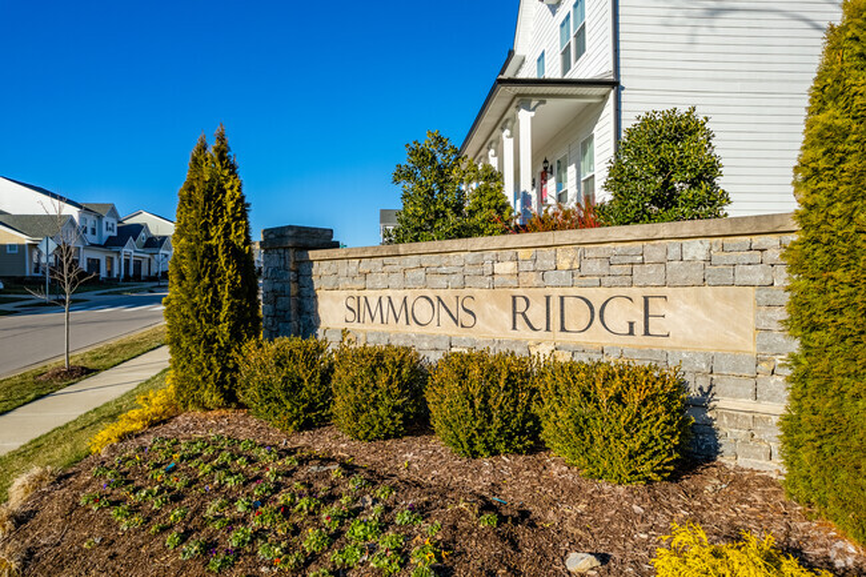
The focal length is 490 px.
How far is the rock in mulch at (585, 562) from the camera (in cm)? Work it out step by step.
Opposite edges: (565, 563), (601, 563)
True span: about 20.0 cm
Span in the image = 601 - 565 = 36 px
Depth = focal length * true span / span in the image = 490 * 20.0 / 36 = 272.2 cm
